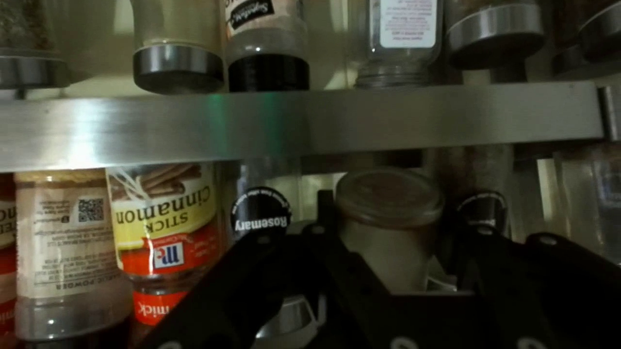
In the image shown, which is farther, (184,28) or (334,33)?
(334,33)

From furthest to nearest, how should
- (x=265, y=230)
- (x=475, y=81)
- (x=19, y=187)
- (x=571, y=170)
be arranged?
(x=475, y=81), (x=571, y=170), (x=19, y=187), (x=265, y=230)

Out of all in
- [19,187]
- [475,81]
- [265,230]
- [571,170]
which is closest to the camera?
[265,230]

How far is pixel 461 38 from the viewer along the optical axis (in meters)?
0.17

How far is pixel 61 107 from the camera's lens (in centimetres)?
12.2

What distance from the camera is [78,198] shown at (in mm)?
154

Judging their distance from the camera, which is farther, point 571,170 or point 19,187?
point 571,170

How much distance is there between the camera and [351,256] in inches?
4.00

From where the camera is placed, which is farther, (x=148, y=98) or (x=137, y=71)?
(x=137, y=71)

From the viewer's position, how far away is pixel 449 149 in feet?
0.56

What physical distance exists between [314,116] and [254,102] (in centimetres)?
2.2

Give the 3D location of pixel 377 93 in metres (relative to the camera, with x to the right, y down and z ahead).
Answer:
(0.025, -0.032, 0.138)

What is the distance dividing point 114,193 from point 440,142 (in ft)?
0.43

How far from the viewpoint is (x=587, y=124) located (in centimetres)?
14.8

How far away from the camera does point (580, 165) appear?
0.631ft

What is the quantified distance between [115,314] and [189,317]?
101 mm

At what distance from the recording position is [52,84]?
0.17m

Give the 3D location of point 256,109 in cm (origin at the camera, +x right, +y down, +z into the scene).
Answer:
(-2.0, -2.4, 13.1)

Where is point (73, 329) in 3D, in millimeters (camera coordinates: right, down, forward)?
(-100, 64, 149)

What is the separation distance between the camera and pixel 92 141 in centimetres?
12.2

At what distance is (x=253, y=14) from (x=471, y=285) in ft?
0.49

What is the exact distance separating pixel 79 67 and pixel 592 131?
0.26 m

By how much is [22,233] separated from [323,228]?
0.13 metres
